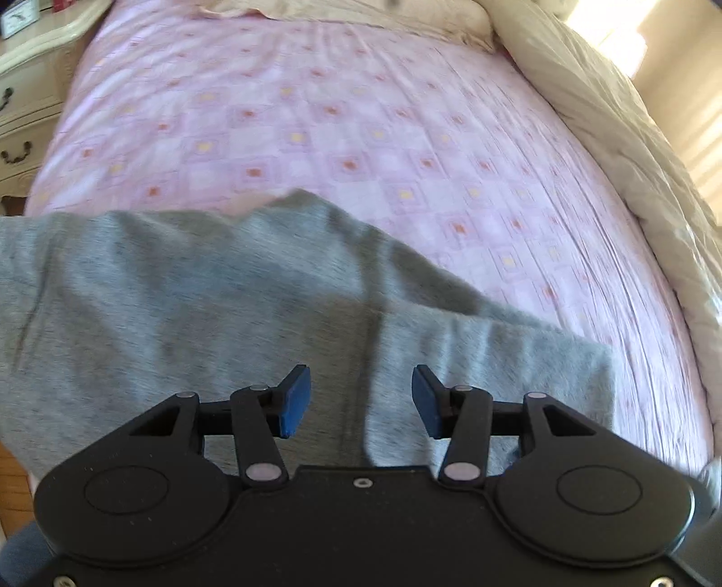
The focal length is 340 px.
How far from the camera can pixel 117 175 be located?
0.666 ft

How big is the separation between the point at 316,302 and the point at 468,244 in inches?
5.95

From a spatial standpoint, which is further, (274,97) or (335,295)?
(274,97)

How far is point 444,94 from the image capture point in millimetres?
408

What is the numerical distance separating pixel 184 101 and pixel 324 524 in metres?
0.353

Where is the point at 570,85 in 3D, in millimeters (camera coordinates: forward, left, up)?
(532, -445, 460)

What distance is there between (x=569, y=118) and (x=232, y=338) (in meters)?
0.767

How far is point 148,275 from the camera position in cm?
16.6

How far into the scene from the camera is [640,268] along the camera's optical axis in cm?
42.7

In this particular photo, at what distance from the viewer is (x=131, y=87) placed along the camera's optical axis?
24.4 centimetres

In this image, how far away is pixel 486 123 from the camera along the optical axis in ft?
1.348

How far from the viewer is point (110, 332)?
151 mm

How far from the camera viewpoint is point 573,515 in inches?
1.68

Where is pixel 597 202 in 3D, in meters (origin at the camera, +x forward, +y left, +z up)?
(0.454, -0.384, 0.156)

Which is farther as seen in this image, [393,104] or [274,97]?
[393,104]

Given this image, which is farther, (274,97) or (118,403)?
(274,97)

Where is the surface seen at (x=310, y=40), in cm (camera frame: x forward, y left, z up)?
(37.7, 8.0, 36.4)

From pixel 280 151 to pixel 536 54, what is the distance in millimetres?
690

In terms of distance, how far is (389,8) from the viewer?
1.591ft

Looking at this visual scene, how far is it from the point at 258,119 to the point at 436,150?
18.4 centimetres

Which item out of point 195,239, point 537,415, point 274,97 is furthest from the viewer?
point 274,97

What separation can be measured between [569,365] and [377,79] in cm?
38.8

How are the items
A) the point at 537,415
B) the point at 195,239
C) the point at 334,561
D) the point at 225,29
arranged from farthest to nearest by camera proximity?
the point at 225,29
the point at 195,239
the point at 537,415
the point at 334,561
